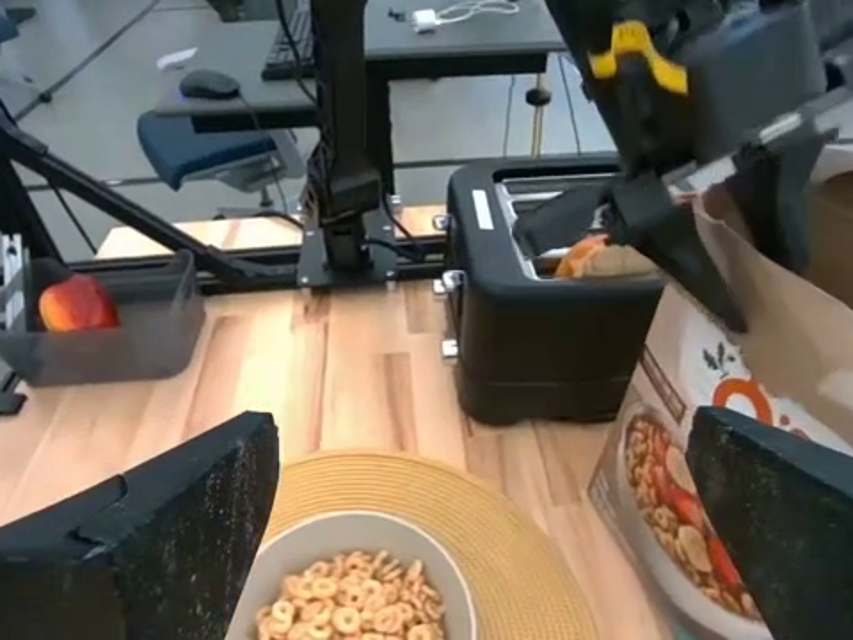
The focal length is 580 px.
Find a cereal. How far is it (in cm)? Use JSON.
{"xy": [363, 596], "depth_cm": 39.1}
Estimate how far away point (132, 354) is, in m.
0.601
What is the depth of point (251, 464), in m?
0.092
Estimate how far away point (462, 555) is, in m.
0.471
